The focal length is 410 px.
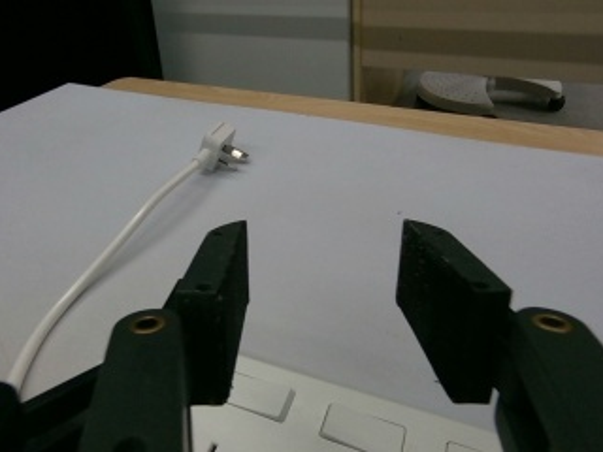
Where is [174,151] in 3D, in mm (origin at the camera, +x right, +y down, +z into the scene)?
(-123, -72, 391)

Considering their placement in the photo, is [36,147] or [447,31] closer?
[36,147]

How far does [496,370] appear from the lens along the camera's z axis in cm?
7.3

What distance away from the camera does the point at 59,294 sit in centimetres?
24.9

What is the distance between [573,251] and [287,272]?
17.4 cm

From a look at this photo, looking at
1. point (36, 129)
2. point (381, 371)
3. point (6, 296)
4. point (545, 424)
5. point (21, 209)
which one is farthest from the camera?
point (36, 129)

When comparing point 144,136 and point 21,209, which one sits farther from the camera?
point 144,136

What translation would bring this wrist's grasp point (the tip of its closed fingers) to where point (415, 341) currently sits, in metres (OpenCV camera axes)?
(0.052, 0.050, 0.095)

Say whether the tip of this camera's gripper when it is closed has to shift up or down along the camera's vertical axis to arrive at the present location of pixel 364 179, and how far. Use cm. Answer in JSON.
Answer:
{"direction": "up", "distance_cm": 4.5}

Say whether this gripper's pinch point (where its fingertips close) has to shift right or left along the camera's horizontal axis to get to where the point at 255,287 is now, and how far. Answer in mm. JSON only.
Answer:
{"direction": "left", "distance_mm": 33}

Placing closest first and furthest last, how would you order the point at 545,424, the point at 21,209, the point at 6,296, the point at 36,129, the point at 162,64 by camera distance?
the point at 545,424 < the point at 6,296 < the point at 21,209 < the point at 36,129 < the point at 162,64

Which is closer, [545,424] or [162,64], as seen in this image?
[545,424]

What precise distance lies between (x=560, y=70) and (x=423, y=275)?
139.6 centimetres

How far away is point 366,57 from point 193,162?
48.45 inches

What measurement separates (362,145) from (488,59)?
1107mm

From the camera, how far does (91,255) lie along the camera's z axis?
0.912 feet

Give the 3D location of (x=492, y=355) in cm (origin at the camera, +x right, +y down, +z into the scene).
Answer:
(3.4, 2.3, 7.5)

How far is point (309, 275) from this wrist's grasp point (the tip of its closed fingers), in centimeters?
13.8

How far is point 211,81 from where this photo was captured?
1.603m

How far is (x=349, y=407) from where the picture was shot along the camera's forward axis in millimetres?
158

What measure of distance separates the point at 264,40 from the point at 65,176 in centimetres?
123.0

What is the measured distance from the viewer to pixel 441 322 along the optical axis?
8.3 centimetres

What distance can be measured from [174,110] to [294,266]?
0.308 meters

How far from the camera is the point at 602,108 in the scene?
5.429ft

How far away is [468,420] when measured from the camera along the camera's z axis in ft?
0.576

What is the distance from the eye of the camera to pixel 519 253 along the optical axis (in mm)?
252

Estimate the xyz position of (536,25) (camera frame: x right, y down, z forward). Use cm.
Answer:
(65.4, -56.1, 115.6)
